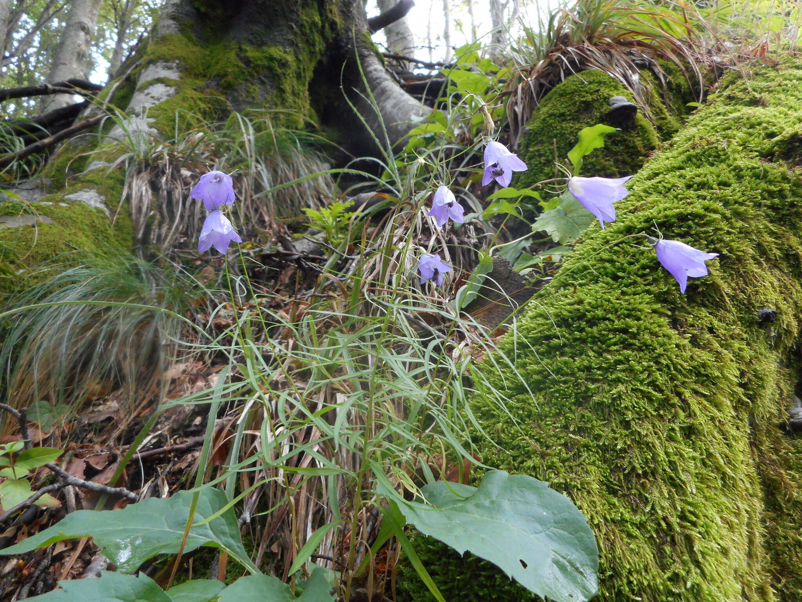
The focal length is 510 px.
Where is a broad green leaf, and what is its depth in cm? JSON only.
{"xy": [564, 220], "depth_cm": 25.2}
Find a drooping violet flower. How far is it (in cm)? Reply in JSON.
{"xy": [598, 195], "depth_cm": 20.1}
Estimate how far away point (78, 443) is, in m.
0.27
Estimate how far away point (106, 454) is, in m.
0.26
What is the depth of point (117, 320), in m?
0.30
